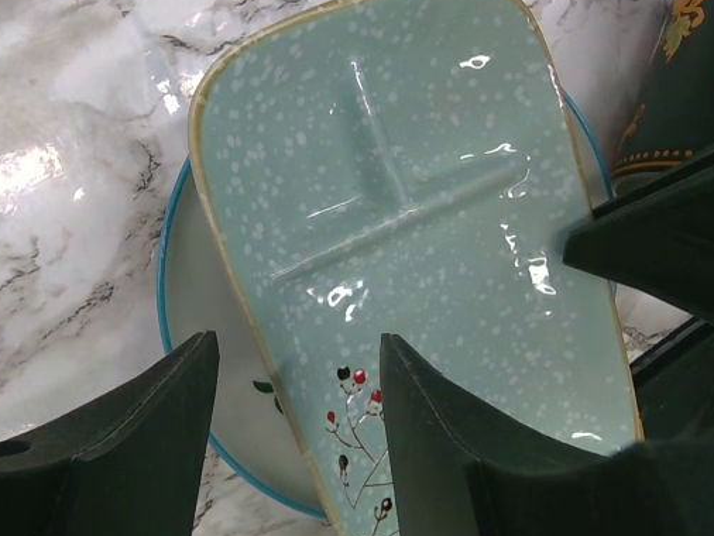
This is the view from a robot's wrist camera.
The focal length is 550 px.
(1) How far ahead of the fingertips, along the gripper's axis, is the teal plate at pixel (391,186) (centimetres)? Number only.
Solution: 6.8
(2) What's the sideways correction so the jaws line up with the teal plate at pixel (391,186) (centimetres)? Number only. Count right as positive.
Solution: 3.1
